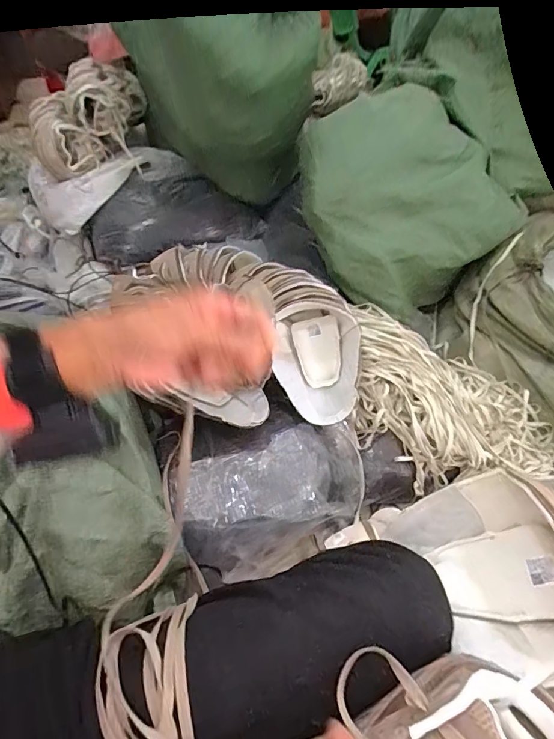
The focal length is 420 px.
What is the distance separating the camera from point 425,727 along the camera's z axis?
0.250m

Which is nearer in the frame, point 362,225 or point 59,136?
point 362,225

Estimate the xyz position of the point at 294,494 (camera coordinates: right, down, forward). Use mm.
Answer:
(29, 204, 687)

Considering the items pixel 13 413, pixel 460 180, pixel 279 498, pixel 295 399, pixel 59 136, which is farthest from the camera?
pixel 59 136

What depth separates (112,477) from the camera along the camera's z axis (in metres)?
0.629

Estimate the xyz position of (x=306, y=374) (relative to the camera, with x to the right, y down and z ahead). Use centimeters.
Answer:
(5.5, 0.8, 77.1)

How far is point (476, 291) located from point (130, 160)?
96.0 centimetres

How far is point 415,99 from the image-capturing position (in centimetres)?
94.7

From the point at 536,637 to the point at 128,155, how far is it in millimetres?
1278

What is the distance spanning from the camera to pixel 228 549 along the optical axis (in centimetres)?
66.6

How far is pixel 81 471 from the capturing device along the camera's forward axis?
0.626 metres

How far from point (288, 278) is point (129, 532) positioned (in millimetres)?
528

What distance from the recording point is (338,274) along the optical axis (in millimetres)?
938

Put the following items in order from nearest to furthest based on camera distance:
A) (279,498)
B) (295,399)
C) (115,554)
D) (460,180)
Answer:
(115,554)
(279,498)
(295,399)
(460,180)

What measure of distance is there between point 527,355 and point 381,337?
0.297 m

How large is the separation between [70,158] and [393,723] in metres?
1.311

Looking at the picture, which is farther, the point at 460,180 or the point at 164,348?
the point at 460,180

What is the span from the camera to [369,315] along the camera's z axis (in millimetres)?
928

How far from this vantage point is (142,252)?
1193 millimetres

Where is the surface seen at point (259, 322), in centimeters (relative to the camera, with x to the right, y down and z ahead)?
(-1.3, -3.5, 31.1)

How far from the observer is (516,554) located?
401mm

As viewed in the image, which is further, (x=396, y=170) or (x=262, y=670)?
(x=396, y=170)

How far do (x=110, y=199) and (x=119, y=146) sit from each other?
0.144 meters
